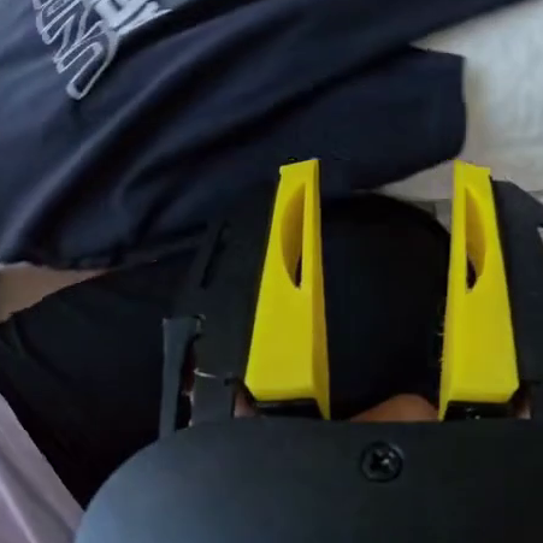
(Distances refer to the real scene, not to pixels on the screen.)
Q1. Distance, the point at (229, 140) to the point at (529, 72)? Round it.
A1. 0.20m

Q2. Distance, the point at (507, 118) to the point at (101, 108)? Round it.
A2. 0.27m

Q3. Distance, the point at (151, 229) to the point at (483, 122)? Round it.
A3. 0.22m

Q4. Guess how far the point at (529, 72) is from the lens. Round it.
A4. 0.14m

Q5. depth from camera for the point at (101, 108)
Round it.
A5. 0.21m

